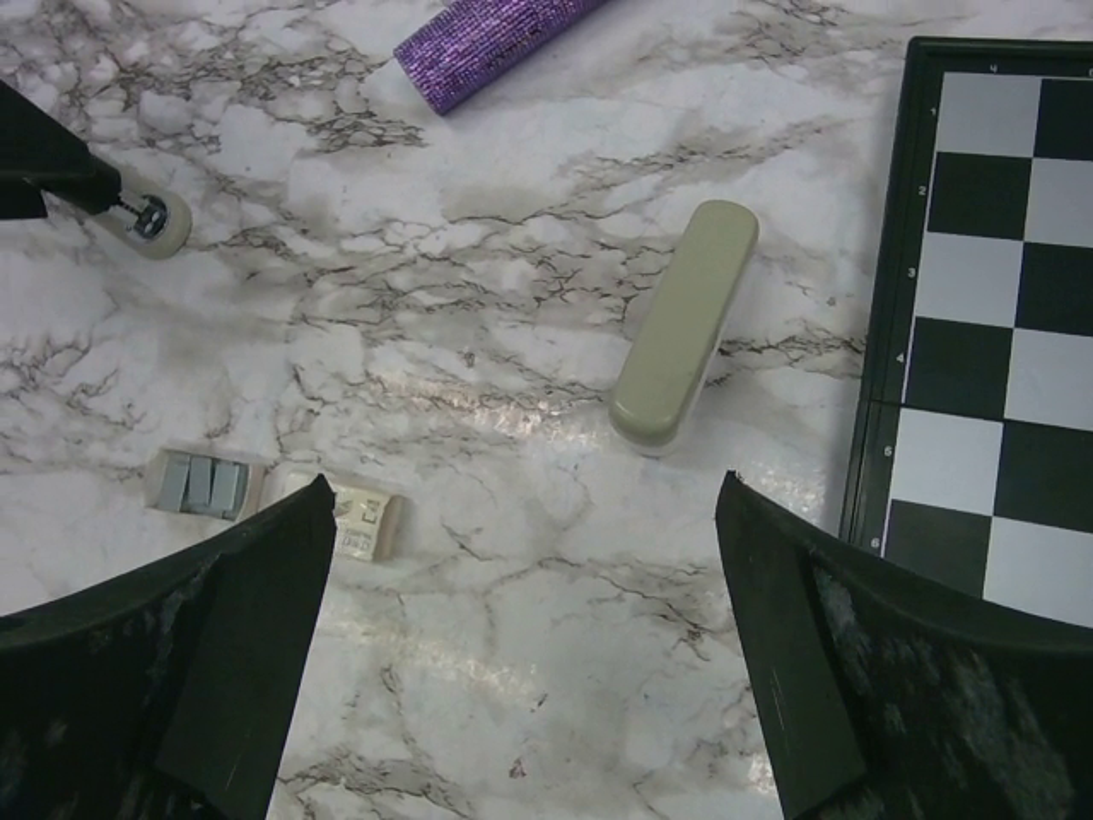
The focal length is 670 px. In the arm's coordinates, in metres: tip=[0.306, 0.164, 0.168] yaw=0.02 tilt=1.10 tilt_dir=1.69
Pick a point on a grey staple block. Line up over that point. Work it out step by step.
Grey staple block: at (205, 486)
Spot straight below the gripper: (607, 530)
Gap right in the picture ≈ -0.194 m
Gap up in the picture ≈ 0.024 m
Picture right, in the arm's axes = (cos(yaw), sin(yaw)) = (cos(0.02), sin(0.02)) = (1.000, 0.020)
Picture up, in the arm's axes = (-sin(yaw), cos(yaw)) = (-0.020, 1.000)
Move = gap right * picture right + gap up * picture up = -0.194 * (1.000, 0.020) + 0.024 * (-0.020, 1.000) = (-0.194, 0.020) m
Goal = tip + move = (0.306, 0.164) + (-0.194, 0.020) = (0.112, 0.184) m
Length of the move = sqrt((-0.194)^2 + 0.020^2) = 0.195 m
Lined up before the move (within 0.02 m)? 0.195 >= 0.02, so no
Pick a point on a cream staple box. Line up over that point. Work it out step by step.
Cream staple box: at (361, 518)
Spot straight below the gripper: (607, 530)
Gap right in the picture ≈ -0.109 m
Gap up in the picture ≈ 0.006 m
Picture right, in the arm's axes = (cos(yaw), sin(yaw)) = (cos(0.02), sin(0.02)) = (1.000, 0.020)
Picture up, in the arm's axes = (-sin(yaw), cos(yaw)) = (-0.020, 1.000)
Move = gap right * picture right + gap up * picture up = -0.109 * (1.000, 0.020) + 0.006 * (-0.020, 1.000) = (-0.109, 0.004) m
Goal = tip + move = (0.306, 0.164) + (-0.109, 0.004) = (0.197, 0.168) m
Length of the move = sqrt((-0.109)^2 + 0.004^2) = 0.109 m
Lined up before the move (within 0.02 m)? 0.109 >= 0.02, so no
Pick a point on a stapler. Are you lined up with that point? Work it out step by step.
Stapler: at (683, 325)
Spot straight below the gripper: (607, 530)
Gap right in the picture ≈ 0.037 m
Gap up in the picture ≈ 0.074 m
Picture right, in the arm's axes = (cos(yaw), sin(yaw)) = (cos(0.02), sin(0.02)) = (1.000, 0.020)
Picture up, in the arm's axes = (-sin(yaw), cos(yaw)) = (-0.020, 1.000)
Move = gap right * picture right + gap up * picture up = 0.037 * (1.000, 0.020) + 0.074 * (-0.020, 1.000) = (0.036, 0.075) m
Goal = tip + move = (0.306, 0.164) + (0.036, 0.075) = (0.342, 0.239) m
Length of the move = sqrt(0.036^2 + 0.075^2) = 0.083 m
Lined up (within 0.02 m)? 0.083 >= 0.02, so no
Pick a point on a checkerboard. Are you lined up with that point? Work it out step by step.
Checkerboard: at (998, 291)
Spot straight below the gripper: (607, 530)
Gap right in the picture ≈ 0.159 m
Gap up in the picture ≈ 0.087 m
Picture right, in the arm's axes = (cos(yaw), sin(yaw)) = (cos(0.02), sin(0.02)) = (1.000, 0.020)
Picture up, in the arm's axes = (-sin(yaw), cos(yaw)) = (-0.020, 1.000)
Move = gap right * picture right + gap up * picture up = 0.159 * (1.000, 0.020) + 0.087 * (-0.020, 1.000) = (0.157, 0.090) m
Goal = tip + move = (0.306, 0.164) + (0.157, 0.090) = (0.463, 0.254) m
Length of the move = sqrt(0.157^2 + 0.090^2) = 0.181 m
Lined up (within 0.02 m)? 0.181 >= 0.02, so no
